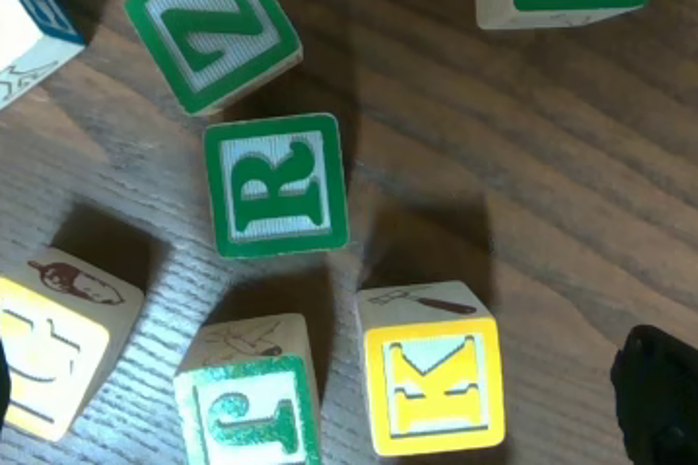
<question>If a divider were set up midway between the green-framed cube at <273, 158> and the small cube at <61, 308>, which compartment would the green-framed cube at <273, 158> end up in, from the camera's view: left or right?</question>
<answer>right</answer>
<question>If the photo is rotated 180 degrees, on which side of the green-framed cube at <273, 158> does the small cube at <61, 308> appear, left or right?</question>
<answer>right</answer>
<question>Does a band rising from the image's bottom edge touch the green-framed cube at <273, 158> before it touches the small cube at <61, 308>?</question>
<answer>no</answer>
